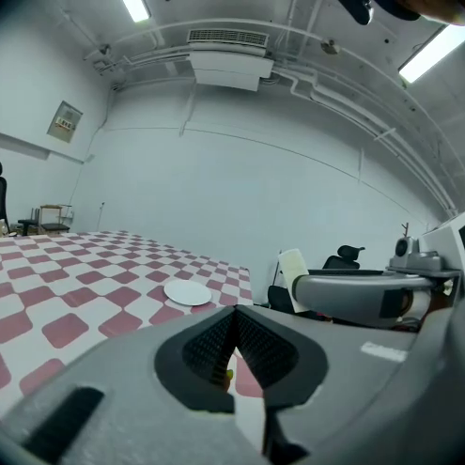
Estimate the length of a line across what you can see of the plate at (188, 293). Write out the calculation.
True size ≈ 15.5 cm
Edge pixels: (163, 290), (212, 295)
Apparent size = √((212 − 163)² + (295 − 290)²) = 49 px
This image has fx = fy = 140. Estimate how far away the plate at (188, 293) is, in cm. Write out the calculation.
Depth = focal length × true size ÷ apparent size = 140 × 15.5 ÷ 49 = 44.3 cm
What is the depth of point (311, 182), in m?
1.578
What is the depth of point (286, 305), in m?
1.117
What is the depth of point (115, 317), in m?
0.234
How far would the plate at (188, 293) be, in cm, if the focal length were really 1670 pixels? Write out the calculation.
Depth = focal length × true size ÷ apparent size = 1670 × 15.5 ÷ 49 = 528.3 cm
